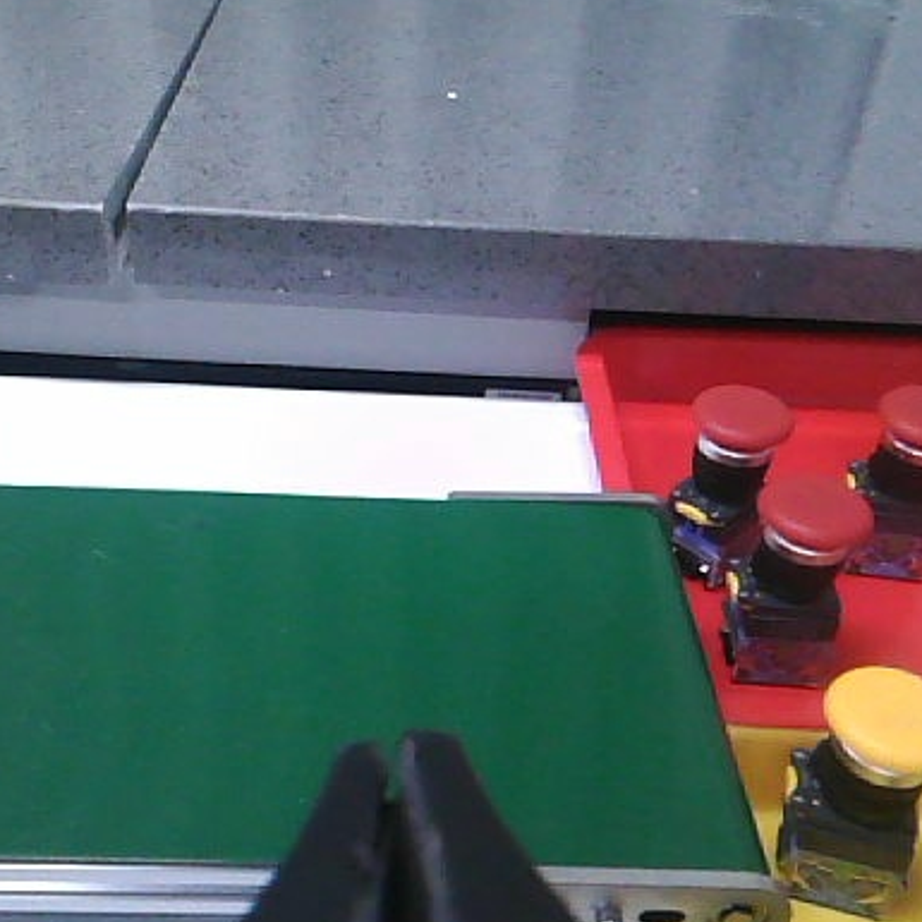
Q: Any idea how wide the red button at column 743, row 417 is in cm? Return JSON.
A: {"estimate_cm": 3.5}
